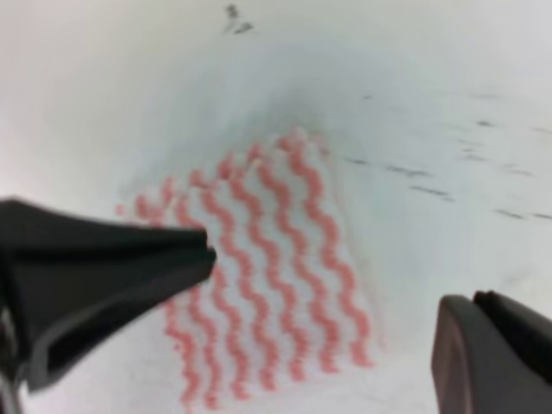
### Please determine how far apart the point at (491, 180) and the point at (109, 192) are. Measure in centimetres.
18.0 cm.

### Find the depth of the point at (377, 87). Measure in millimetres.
230 mm.

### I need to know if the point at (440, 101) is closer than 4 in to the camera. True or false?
False.

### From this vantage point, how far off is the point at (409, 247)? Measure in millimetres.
231 mm.

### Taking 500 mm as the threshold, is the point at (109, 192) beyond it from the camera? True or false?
False.

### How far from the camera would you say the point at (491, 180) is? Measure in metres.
0.221 m.

